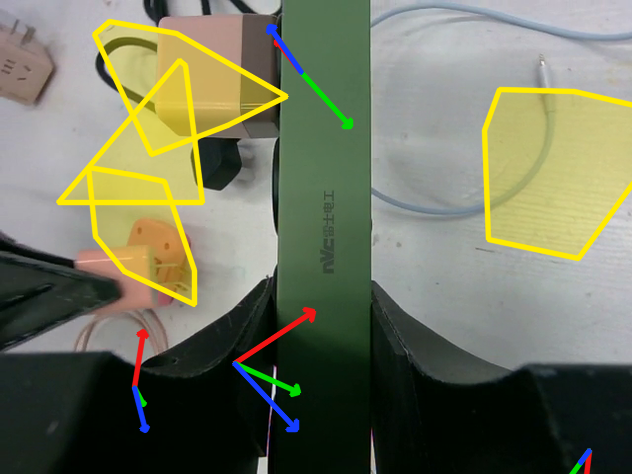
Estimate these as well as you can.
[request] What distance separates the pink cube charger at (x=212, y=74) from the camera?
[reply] 136 millimetres
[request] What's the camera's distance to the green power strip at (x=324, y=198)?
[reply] 116 millimetres
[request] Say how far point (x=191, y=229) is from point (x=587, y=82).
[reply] 276 millimetres
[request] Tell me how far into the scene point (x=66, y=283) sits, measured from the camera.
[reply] 228 millimetres
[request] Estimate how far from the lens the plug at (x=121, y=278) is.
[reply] 244 millimetres
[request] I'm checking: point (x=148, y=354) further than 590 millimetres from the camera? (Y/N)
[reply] N
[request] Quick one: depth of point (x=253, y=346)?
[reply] 92 millimetres
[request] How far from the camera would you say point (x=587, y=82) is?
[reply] 194 millimetres
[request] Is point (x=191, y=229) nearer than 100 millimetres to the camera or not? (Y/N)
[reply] N
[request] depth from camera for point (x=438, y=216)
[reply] 223 millimetres
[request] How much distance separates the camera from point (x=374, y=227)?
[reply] 240 millimetres
